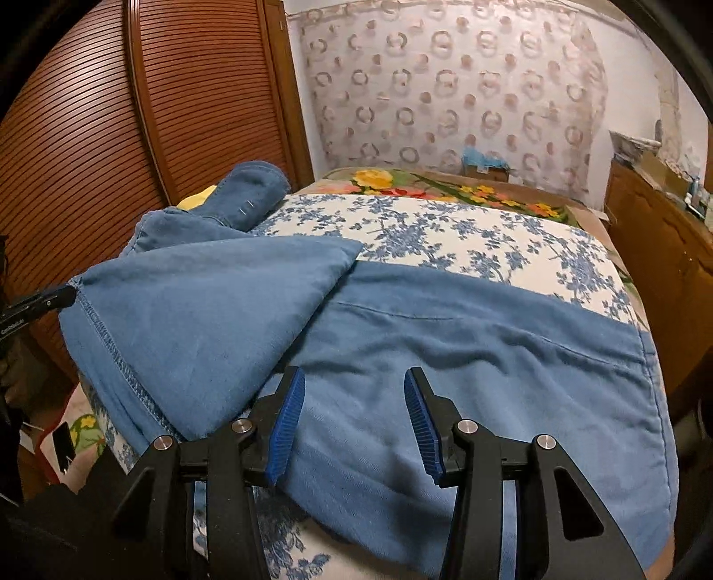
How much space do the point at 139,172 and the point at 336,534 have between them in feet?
3.233

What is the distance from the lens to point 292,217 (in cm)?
42.6

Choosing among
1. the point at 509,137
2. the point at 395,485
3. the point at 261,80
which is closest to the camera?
the point at 395,485

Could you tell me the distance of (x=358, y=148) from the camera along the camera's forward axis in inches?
77.98

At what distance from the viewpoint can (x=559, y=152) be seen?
1314 millimetres

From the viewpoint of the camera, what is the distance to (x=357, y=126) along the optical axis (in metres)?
1.851

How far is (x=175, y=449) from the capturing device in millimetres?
63

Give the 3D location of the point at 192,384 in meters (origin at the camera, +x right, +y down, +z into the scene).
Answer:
(-0.104, 0.050, 0.155)

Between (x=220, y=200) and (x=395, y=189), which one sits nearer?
(x=220, y=200)

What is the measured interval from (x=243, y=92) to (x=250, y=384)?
1231 mm

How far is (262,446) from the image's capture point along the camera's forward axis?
0.072 m

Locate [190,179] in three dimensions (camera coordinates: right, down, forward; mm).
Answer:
(-571, -446, 790)

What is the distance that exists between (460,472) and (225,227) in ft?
1.232

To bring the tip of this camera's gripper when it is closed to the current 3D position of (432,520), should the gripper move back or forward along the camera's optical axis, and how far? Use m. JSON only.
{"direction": "back", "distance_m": 0.025}

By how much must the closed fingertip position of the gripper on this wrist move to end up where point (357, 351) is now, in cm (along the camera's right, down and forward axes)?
(0.1, -0.4, 7.4)

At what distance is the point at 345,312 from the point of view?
0.788 feet

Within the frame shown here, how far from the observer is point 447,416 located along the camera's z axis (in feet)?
0.275

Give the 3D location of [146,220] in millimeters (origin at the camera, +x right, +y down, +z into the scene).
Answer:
(-280, -117, 290)

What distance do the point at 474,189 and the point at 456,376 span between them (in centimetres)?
130.6

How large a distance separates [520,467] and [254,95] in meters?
1.380

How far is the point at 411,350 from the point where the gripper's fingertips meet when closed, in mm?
81

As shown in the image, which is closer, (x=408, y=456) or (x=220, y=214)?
(x=408, y=456)

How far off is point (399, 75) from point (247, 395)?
213.9cm

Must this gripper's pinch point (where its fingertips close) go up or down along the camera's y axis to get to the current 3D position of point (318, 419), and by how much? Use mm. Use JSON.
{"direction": "down", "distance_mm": 31}

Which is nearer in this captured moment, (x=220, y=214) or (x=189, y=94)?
(x=220, y=214)

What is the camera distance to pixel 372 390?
0.180m

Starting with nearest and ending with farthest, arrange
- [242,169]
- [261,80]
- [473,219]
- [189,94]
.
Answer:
[473,219] → [242,169] → [189,94] → [261,80]
